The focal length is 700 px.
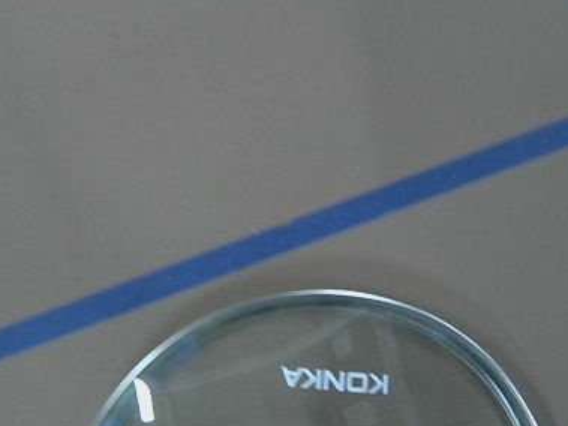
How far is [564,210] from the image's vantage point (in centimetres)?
29.7

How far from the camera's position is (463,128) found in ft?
0.982

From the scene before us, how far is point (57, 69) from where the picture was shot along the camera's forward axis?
30.5 cm

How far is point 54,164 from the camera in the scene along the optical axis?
304 millimetres

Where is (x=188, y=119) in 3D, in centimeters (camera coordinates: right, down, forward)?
(-4.1, -4.0, 30.3)

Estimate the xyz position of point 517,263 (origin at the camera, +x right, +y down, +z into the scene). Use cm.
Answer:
(10.2, 2.2, 29.7)

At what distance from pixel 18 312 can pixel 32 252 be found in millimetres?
26

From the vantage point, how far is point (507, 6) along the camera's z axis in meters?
0.299

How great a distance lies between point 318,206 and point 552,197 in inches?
4.06

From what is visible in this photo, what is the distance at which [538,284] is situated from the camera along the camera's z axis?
0.297 m

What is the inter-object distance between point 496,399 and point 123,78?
21.0cm

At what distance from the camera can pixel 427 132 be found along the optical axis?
0.300 metres

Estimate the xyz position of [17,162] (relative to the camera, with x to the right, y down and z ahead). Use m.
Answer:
(-0.112, -0.021, 0.305)

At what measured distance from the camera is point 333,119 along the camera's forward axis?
301 mm

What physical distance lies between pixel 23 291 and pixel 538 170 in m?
0.227

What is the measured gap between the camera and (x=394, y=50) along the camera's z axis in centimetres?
30.0

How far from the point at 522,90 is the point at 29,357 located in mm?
240

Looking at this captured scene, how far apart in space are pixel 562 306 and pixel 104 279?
0.198 meters
